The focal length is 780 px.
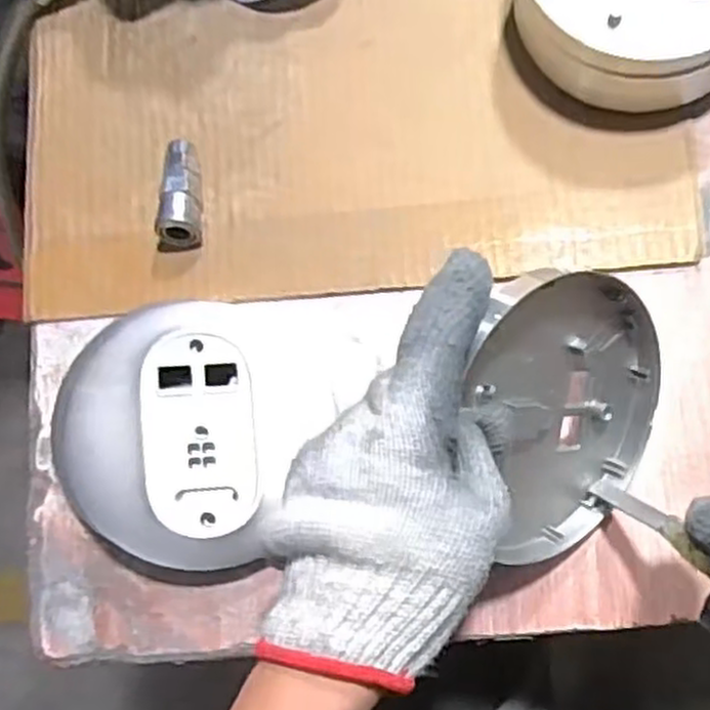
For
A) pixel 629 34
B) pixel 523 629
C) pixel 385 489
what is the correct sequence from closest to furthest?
pixel 385 489
pixel 523 629
pixel 629 34

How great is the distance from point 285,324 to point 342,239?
6.0 cm

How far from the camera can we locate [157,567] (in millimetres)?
413

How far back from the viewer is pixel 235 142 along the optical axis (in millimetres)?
481

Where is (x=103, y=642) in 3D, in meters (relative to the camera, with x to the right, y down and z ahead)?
(-0.130, 0.152, 0.412)

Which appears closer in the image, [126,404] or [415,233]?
[126,404]

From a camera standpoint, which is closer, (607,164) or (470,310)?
(470,310)

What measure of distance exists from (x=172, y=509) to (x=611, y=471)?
223 mm

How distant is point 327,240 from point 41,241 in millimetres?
158

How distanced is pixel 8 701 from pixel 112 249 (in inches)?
34.29

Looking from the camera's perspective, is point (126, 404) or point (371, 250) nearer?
point (126, 404)

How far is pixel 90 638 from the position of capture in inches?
16.35

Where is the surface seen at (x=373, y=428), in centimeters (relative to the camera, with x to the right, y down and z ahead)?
(0.8, 2.8, 28.7)

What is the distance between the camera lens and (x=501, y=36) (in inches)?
18.59

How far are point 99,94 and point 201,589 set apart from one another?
0.949ft

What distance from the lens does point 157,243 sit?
46.9cm

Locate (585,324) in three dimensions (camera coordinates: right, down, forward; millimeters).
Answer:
(109, -14, 362)

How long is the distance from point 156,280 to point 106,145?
3.32 inches

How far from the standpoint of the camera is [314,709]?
0.274 m

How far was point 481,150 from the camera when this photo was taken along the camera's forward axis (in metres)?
0.458

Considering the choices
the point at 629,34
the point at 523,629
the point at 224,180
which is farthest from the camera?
the point at 224,180

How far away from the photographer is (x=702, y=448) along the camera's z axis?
39.1cm

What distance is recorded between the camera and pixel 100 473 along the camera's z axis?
40.4 cm
